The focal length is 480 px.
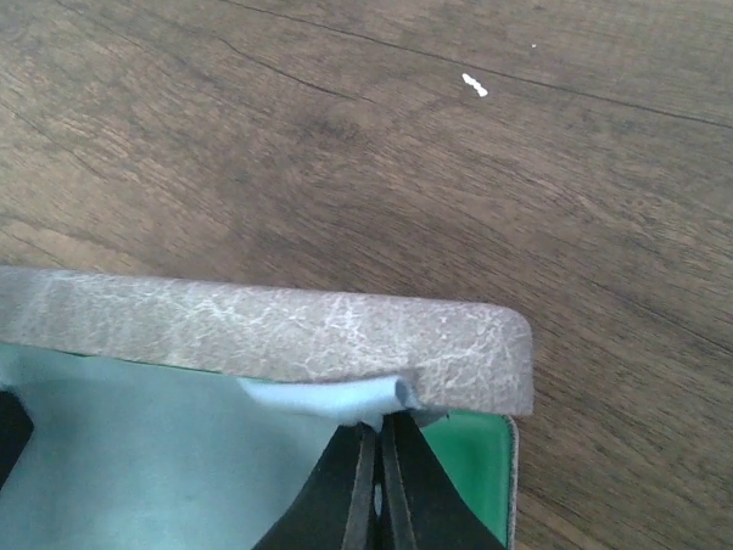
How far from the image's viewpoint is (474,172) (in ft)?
0.581

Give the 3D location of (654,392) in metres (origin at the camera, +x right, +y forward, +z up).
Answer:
(0.083, 0.136, -0.034)

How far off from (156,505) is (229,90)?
0.183 meters

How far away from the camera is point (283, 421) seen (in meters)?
0.113

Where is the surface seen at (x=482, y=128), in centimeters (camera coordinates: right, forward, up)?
(4.5, 18.3, 5.7)

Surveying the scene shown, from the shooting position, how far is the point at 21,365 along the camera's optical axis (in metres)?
0.126

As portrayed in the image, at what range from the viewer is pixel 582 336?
0.147 metres

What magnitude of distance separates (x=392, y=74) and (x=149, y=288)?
0.503ft

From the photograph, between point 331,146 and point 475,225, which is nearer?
point 475,225

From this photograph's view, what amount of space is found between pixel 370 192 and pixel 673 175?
105 mm

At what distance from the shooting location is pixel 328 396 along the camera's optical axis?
3.15 inches

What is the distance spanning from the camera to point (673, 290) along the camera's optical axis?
0.473 ft

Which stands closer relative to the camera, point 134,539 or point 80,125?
point 134,539

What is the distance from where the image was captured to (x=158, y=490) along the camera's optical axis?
0.392ft

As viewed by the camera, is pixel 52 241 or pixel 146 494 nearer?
pixel 146 494

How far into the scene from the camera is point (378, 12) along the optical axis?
0.220 m

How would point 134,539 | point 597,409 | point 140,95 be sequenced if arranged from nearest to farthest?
1. point 134,539
2. point 597,409
3. point 140,95

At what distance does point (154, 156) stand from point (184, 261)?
0.063m

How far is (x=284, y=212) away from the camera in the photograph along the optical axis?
19.3 cm

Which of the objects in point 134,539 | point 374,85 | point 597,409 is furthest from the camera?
point 374,85

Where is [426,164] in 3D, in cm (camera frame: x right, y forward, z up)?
(2.3, 18.4, 4.3)

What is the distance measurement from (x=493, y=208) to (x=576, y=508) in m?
0.097

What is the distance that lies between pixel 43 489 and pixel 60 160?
0.595ft
